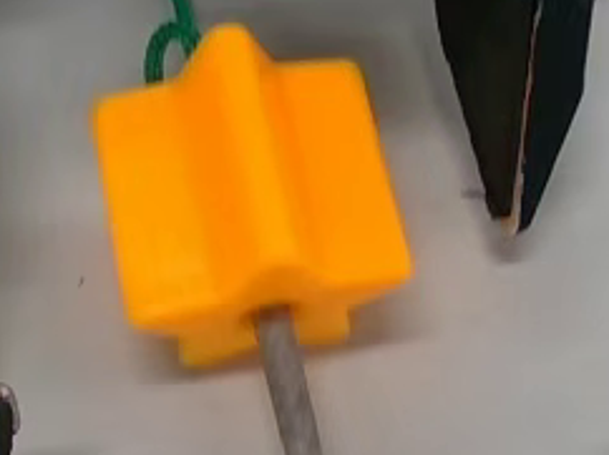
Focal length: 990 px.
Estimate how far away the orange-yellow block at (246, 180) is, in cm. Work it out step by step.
True size ≈ 3.2 cm
Opposite edges: (217, 30), (272, 306)
Size in pixels = √((272 − 217)² + (306 − 30)²) = 281 px
Depth = focal length × true size ÷ size in pixels = 990 × 3.2 ÷ 281 = 11.3 cm
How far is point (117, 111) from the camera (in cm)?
11.8
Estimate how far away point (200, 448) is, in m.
0.121
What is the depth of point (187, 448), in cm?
12.1
